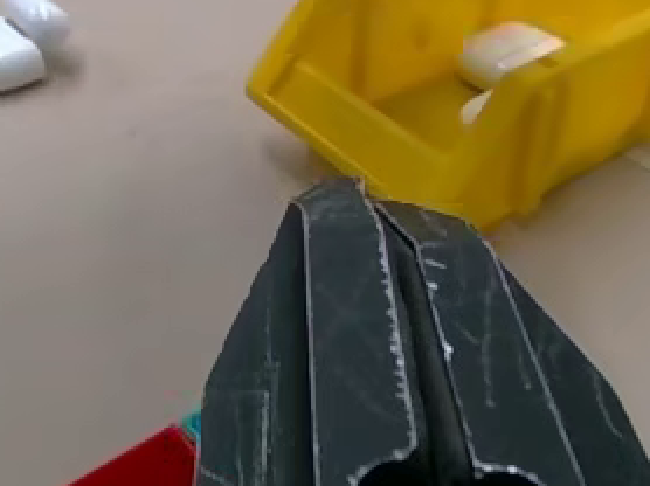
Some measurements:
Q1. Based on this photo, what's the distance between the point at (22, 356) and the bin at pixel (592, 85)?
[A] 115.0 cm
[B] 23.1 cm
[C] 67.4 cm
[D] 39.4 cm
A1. B

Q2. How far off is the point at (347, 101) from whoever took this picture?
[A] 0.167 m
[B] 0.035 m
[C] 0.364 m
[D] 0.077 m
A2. C

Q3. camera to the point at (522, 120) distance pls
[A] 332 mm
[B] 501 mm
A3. A

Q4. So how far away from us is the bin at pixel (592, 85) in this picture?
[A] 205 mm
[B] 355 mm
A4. B

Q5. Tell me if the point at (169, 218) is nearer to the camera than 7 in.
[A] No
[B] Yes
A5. A

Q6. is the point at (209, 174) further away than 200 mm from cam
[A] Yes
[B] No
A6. A

